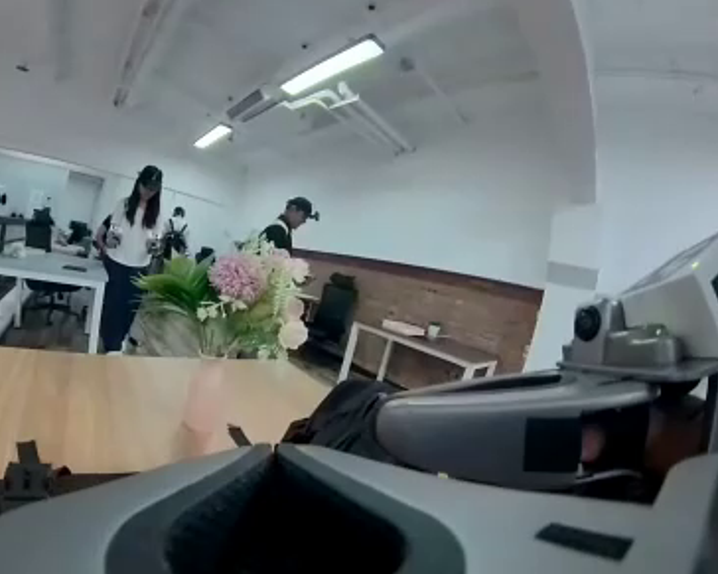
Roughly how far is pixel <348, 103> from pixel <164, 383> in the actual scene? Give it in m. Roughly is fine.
roughly 2.93m
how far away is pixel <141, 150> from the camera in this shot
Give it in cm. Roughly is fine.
roughly 421cm
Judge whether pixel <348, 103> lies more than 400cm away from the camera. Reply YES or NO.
NO
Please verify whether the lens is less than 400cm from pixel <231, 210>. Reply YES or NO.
NO
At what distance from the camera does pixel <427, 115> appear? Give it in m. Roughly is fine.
roughly 3.31m
